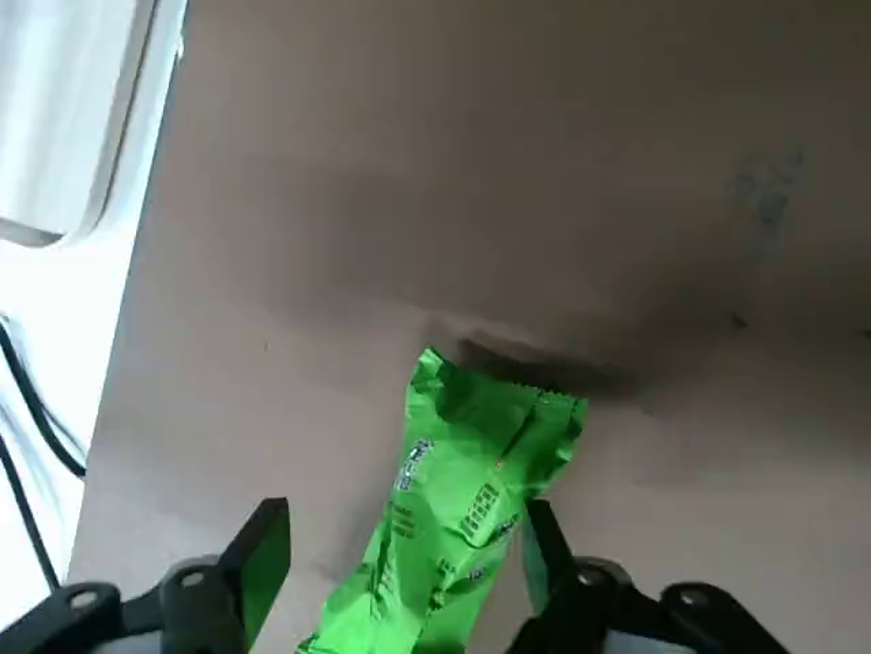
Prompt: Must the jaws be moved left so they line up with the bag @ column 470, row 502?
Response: No.

